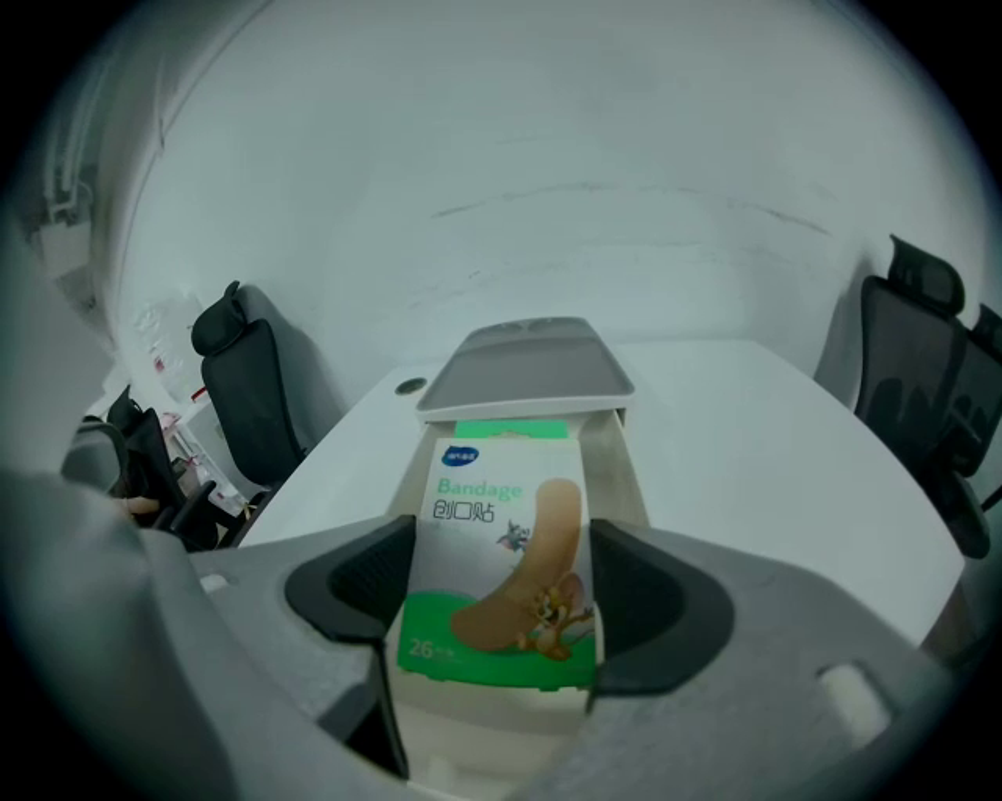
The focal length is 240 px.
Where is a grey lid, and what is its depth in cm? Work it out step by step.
Pixel: (544, 365)
Endpoints: (439, 373), (616, 361)
Size in the image = sqrt((616 - 439)**2 + (373 - 361)**2) = 177 px
True size ~ 20.1 cm
Depth = focal length * true size / size in the image = 240 * 20.1 / 177 = 27.3 cm
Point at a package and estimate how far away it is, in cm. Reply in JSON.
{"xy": [498, 607], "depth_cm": 6.8}
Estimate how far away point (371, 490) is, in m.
0.255
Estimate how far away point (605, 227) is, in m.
0.375
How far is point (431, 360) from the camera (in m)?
0.571
